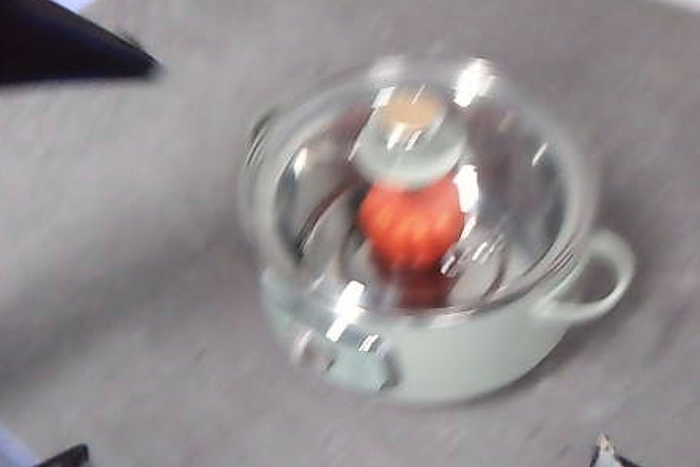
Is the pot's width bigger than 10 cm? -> yes
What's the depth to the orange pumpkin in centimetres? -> roughly 51.0 cm
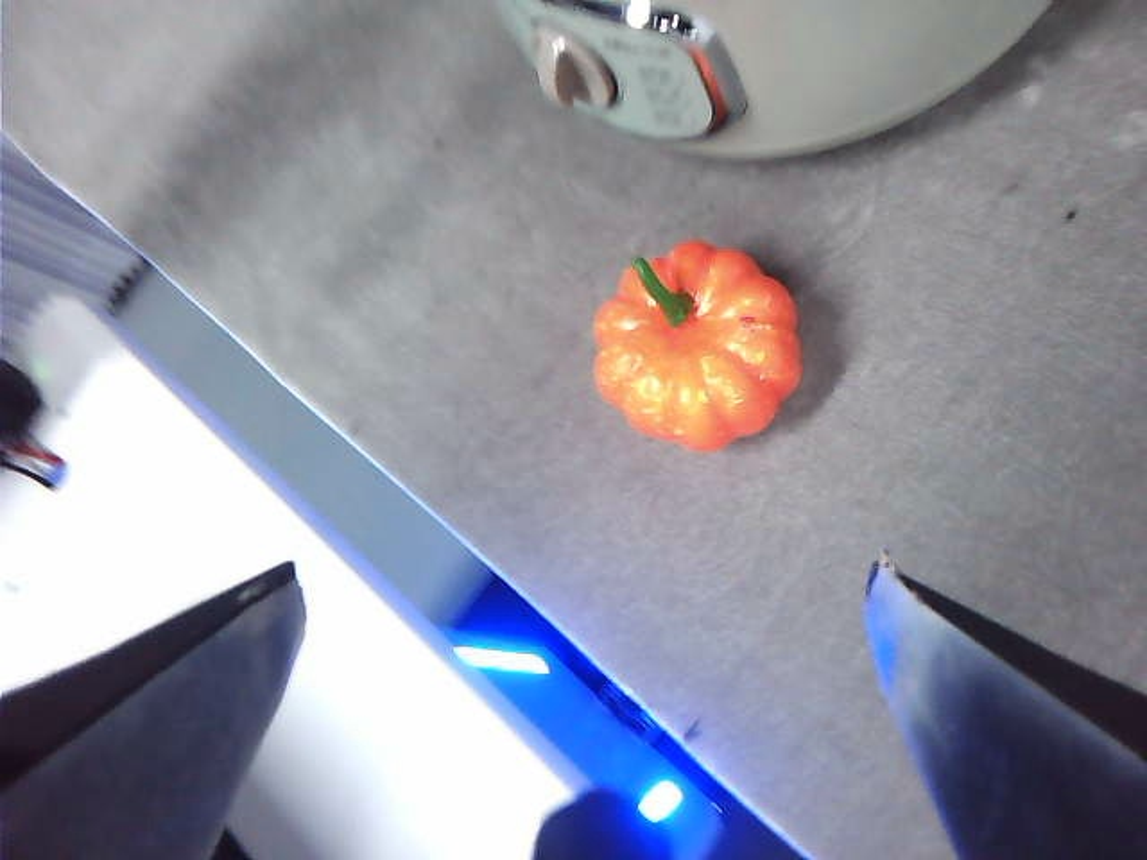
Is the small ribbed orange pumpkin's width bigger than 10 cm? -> no
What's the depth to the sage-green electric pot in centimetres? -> roughly 27.6 cm
